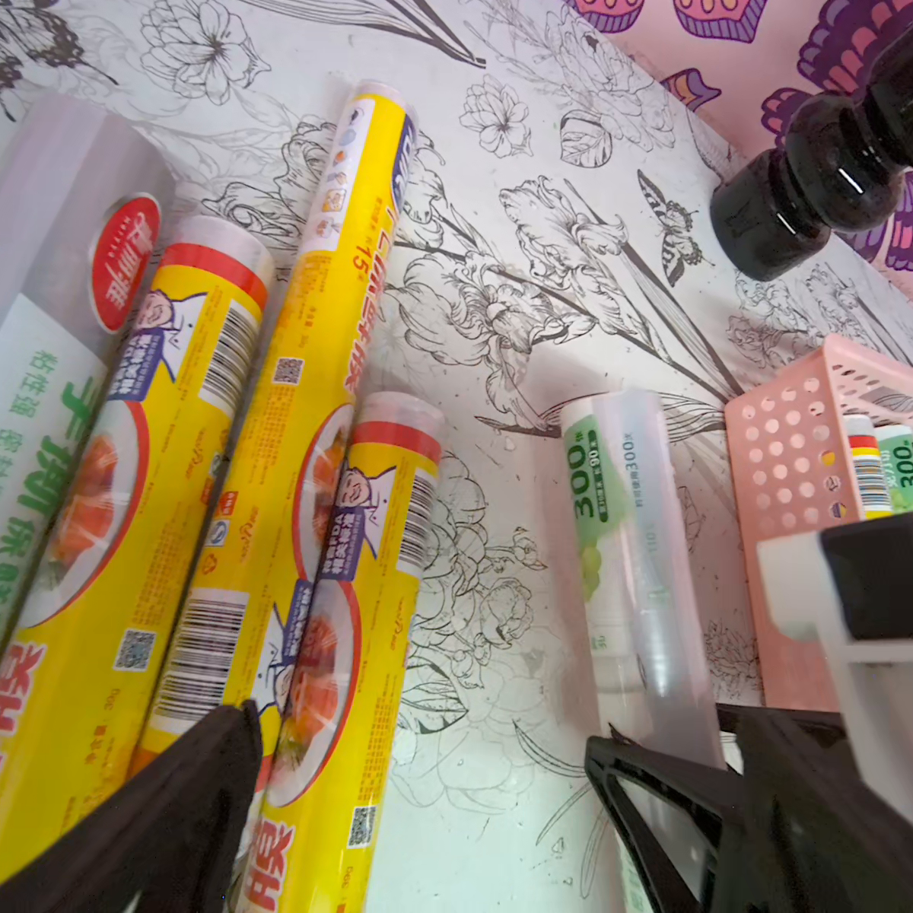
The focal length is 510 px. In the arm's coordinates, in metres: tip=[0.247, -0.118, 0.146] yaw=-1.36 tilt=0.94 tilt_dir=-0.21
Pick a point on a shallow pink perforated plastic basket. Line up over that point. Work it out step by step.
Shallow pink perforated plastic basket: at (795, 486)
Spot straight below the gripper: (359, 700)
Error right in the picture ≈ 0.256 m
Error up in the picture ≈ 0.104 m
Picture right, in the arm's axes = (cos(yaw), sin(yaw)) = (cos(-1.36), sin(-1.36)) = (0.209, -0.978)
Picture up, in the arm's axes = (-sin(yaw), cos(yaw)) = (0.978, 0.209)
Move = error right × picture right + error up × picture up = 0.256 × (0.209, -0.978) + 0.104 × (0.978, 0.209) = (0.155, -0.229) m
Target = tip + move = (0.247, -0.118) + (0.155, -0.229) = (0.402, -0.347) m
Length of the move = √(0.155² + (-0.229)²) = 0.277 m
Lined up before moving (within 0.02 m)? 0.277 ≥ 0.02, so no
